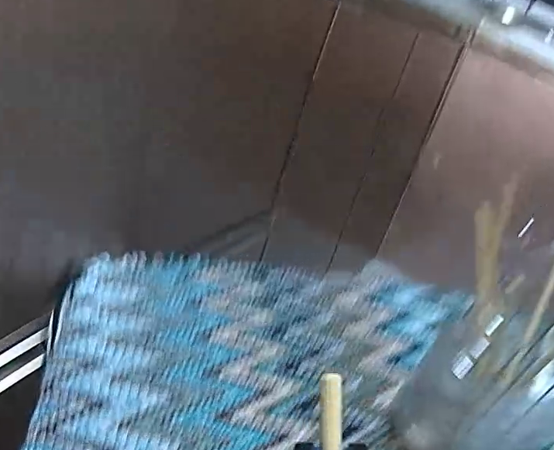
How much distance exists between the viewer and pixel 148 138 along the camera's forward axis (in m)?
0.41

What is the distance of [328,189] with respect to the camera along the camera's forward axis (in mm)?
804

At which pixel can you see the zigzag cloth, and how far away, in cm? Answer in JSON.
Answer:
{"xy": [181, 428], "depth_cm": 30.0}

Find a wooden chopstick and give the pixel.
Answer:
[331, 422]

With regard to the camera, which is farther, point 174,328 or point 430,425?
point 174,328

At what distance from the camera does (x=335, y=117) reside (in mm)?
685

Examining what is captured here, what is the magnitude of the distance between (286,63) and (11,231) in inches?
13.20

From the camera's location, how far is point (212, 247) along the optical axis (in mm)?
592

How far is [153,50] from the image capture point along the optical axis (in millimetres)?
360

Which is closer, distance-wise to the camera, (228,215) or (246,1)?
(246,1)

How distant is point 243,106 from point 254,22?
0.10 meters

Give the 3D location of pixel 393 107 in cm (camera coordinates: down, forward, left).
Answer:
(-22.4, 84.6, -20.8)

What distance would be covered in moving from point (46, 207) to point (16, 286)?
70 mm

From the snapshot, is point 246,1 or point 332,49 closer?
point 246,1

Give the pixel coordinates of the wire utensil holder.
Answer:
[509, 407]

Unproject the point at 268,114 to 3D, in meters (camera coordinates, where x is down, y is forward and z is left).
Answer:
(-0.130, 0.547, 0.012)

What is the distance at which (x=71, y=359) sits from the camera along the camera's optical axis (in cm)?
32.7

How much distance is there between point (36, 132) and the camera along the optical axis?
0.31m

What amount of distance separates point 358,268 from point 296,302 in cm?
81.2

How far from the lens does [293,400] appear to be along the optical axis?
0.34 meters
